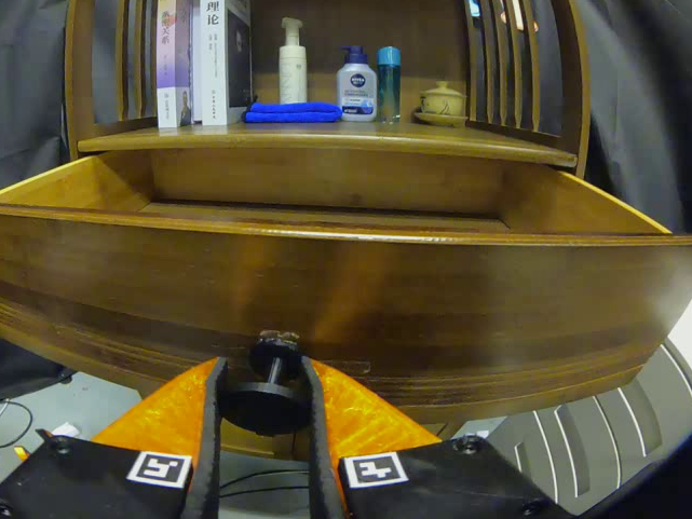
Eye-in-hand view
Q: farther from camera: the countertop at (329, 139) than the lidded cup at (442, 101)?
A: no
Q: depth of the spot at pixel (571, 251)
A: 14.0 cm
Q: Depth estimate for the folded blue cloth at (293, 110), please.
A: 45.0 cm
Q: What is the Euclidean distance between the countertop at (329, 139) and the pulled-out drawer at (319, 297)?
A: 20.9 cm
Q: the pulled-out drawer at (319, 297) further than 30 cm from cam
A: no
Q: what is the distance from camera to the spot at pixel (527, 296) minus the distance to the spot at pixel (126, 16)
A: -14.4 cm
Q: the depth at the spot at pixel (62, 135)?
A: 65.9 cm
